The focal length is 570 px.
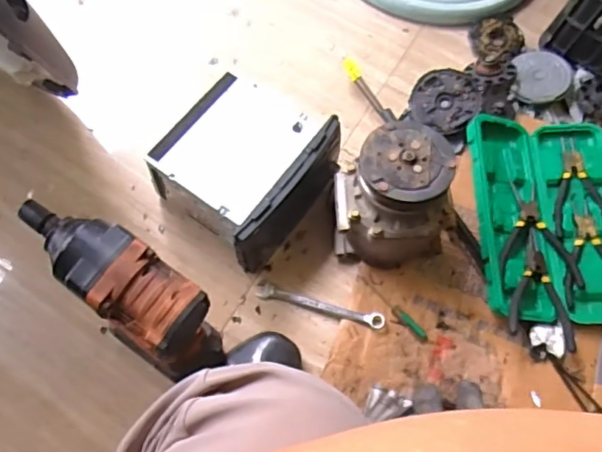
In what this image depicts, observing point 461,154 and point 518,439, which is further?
point 461,154

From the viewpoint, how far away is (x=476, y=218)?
81.1cm

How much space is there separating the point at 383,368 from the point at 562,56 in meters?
0.566

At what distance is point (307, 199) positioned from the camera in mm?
790

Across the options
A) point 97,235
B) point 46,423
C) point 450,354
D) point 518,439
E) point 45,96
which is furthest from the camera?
point 45,96

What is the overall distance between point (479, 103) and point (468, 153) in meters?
0.078

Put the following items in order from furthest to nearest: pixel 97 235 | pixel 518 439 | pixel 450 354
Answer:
pixel 450 354 → pixel 97 235 → pixel 518 439

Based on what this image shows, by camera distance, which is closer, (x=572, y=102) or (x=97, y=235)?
(x=97, y=235)

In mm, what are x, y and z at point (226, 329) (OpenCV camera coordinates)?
(-98, 136, 748)

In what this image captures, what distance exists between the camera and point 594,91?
900 mm

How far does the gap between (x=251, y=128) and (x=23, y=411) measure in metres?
0.454

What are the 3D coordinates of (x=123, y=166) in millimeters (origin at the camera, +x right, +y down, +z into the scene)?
(-268, -90, 840)

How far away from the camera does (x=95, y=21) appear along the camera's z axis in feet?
3.070

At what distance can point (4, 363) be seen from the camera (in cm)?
70.6

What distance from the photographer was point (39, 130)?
851 millimetres

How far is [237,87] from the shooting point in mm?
761

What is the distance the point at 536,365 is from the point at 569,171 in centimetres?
28.5

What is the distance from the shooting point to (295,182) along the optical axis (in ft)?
2.336

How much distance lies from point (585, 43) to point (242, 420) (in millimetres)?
884

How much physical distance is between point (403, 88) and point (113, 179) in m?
0.477

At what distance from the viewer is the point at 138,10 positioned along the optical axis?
955 mm

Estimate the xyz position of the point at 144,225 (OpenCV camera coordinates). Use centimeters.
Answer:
(-22.5, -0.1, 80.2)

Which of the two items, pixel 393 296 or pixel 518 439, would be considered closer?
pixel 518 439
